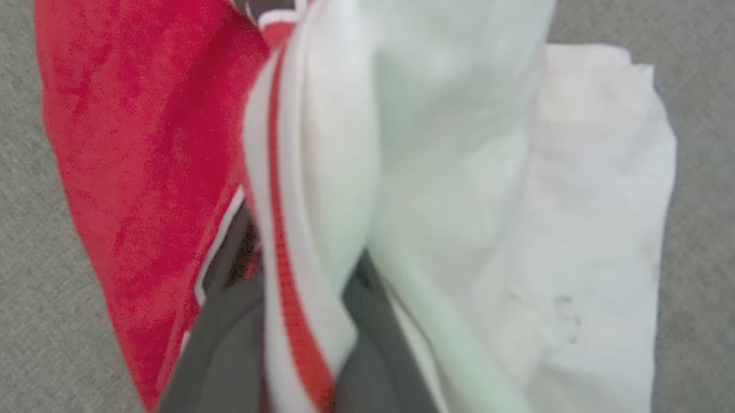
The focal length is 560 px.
pixel (157, 30) distance from viewpoint: 14.6 centimetres
pixel (720, 66) distance from viewpoint: 20.0 centimetres
pixel (668, 385) distance from viewpoint: 18.3 centimetres
pixel (138, 297) distance from viewpoint: 14.0 centimetres
pixel (99, 129) distance from viewpoint: 14.2 centimetres
pixel (126, 409) distance from viewpoint: 15.1 centimetres
pixel (127, 270) depth: 14.0 centimetres
measured distance pixel (126, 409) to pixel (720, 66): 22.0 centimetres
